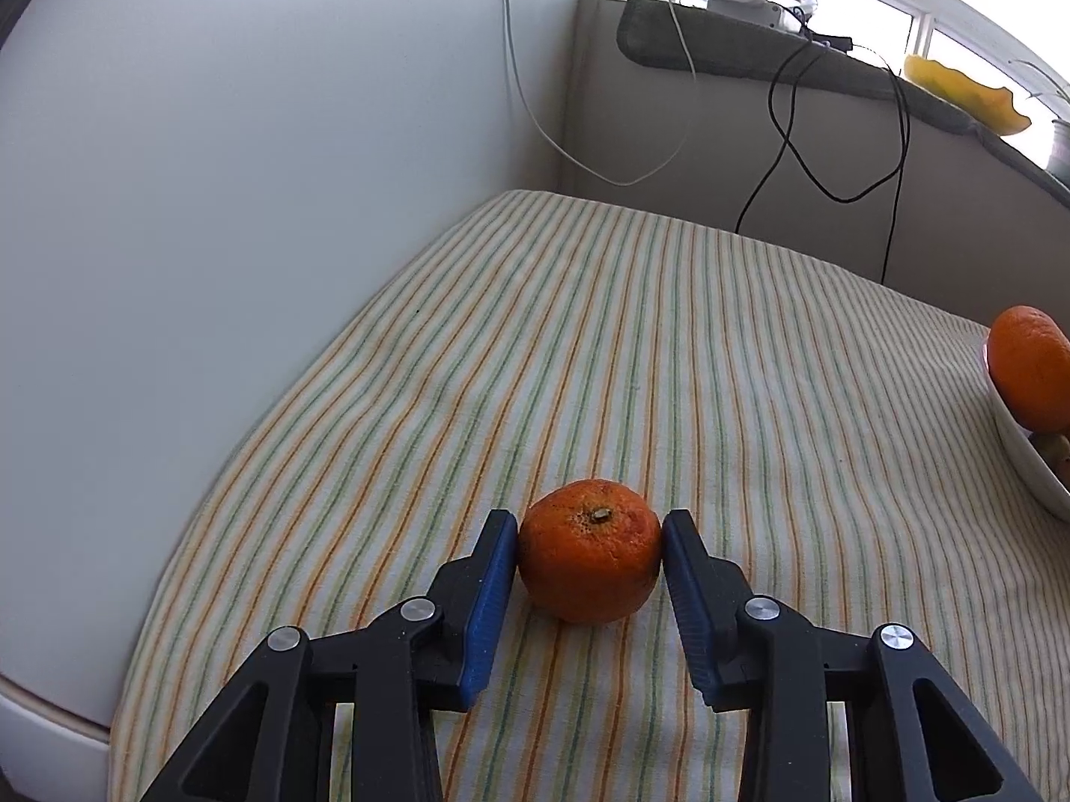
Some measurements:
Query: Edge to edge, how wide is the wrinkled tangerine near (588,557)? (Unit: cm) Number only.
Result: 3.4
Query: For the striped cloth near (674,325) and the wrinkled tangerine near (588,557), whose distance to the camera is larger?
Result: striped cloth
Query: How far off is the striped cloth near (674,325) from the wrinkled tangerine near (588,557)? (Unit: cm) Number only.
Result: 14.7
